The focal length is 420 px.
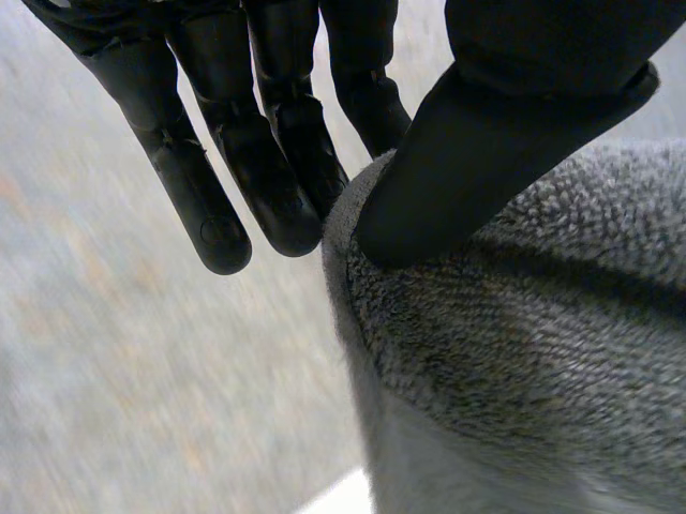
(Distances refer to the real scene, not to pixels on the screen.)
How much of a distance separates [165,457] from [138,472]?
3.6 centimetres

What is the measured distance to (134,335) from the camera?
56.9 centimetres

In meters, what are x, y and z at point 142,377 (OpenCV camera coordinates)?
(-0.273, 0.159, 0.566)

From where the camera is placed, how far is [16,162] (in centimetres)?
55.3

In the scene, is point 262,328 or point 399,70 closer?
point 262,328

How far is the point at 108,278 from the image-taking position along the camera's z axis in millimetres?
568

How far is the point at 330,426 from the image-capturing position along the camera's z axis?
0.631 meters

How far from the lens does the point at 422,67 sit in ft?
2.461

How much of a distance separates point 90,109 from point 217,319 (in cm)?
34.5

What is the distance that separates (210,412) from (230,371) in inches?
2.45

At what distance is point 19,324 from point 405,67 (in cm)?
70.5

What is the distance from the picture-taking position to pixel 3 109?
55.6 cm

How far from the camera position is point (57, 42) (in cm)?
58.5

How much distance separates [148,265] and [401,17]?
1.983 feet

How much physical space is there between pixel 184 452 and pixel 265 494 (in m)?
0.129

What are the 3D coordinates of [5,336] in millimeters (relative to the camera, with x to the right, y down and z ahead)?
(-428, 97, 527)

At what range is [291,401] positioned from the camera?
2.032ft

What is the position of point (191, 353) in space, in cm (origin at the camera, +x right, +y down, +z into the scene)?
(-21.4, 13.1, 58.7)

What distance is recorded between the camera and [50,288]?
0.547 m

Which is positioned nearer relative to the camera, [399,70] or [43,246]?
[43,246]
